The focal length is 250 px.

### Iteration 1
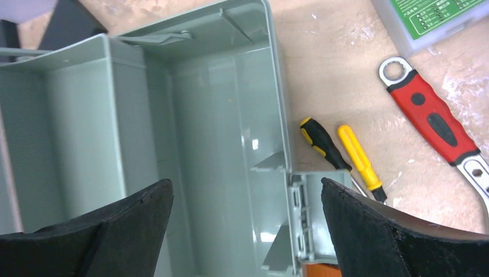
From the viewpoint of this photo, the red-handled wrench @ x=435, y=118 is 0.261 meters away.
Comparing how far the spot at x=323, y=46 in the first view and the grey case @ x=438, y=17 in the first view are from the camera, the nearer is the grey case @ x=438, y=17 in the first view.

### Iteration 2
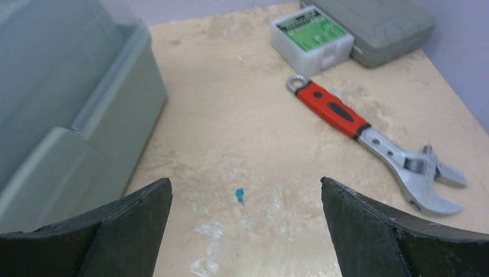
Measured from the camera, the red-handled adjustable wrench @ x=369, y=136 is 0.300 meters away.
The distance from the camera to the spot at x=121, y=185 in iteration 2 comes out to 0.291 meters.
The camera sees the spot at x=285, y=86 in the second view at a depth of 0.374 meters.
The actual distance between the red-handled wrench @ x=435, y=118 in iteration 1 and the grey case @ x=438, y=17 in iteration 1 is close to 0.098 meters.
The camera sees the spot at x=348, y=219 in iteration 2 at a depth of 0.109 meters.
